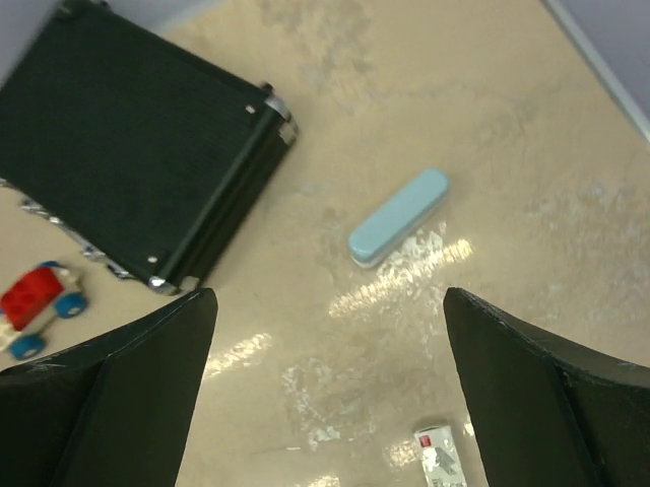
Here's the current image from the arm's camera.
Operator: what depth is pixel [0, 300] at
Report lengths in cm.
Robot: 38.5 cm.
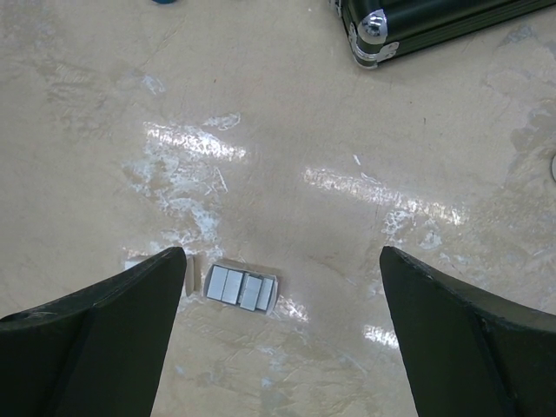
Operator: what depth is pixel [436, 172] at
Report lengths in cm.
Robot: 27.3 cm.
